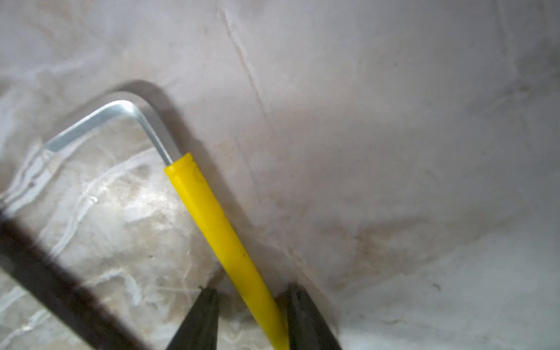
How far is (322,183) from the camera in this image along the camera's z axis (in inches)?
3.40

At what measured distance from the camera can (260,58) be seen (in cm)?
7.2

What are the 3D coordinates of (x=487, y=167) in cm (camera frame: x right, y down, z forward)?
(6.9, -0.3, 9.1)

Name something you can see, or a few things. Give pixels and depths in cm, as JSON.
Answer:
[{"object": "yellow hex key", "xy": [212, 215], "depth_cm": 7.8}]

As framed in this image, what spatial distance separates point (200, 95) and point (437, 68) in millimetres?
73

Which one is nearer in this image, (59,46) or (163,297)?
(59,46)

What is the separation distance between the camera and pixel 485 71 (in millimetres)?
80

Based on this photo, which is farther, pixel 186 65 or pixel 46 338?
pixel 46 338

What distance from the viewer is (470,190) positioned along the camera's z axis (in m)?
0.09

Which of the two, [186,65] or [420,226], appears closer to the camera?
[186,65]

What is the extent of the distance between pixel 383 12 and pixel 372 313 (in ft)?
0.33

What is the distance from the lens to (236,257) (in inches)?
3.26

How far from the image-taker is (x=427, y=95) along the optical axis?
0.08 meters

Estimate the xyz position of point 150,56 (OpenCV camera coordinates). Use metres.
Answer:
(-0.039, -0.033, 0.068)

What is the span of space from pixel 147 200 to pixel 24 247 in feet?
0.17

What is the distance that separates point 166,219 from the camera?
0.277 feet

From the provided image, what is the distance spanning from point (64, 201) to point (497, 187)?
5.95 inches

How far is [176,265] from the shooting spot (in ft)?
0.30
